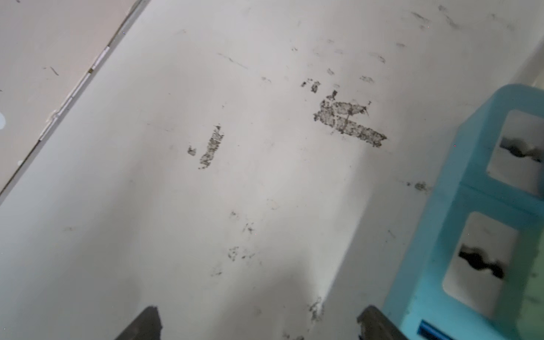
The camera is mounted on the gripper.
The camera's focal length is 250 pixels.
the spot at (x=15, y=174) vs the spot at (x=251, y=303) nearer camera = spot at (x=251, y=303)
the spot at (x=220, y=23) vs the spot at (x=410, y=11) nearer camera = spot at (x=410, y=11)
the spot at (x=366, y=318) vs the spot at (x=47, y=332) nearer camera = spot at (x=366, y=318)
